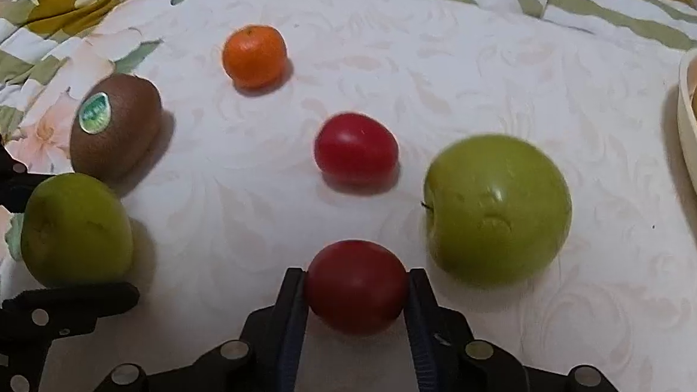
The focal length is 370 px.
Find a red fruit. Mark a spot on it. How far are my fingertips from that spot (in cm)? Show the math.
Where the fingertips would meet: at (355, 290), depth ≈ 12.9 cm
Red fruit: at (357, 286), depth ≈ 10.4 cm
Forward = object depth - fingertip depth = 10.4 - 12.9 = -2.5 cm
Right of the fingertips ≈ 0.0 cm
Down from the fingertips ≈ -0.8 cm
Total distance = sqrt(forward^2 + right^2 + down^2) = sqrt((-2.5)^2 + 0.0^2 + (-0.8)^2) = 2.6 cm
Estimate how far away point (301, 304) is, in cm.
10.6
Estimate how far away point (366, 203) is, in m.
0.157
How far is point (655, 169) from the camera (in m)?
0.153
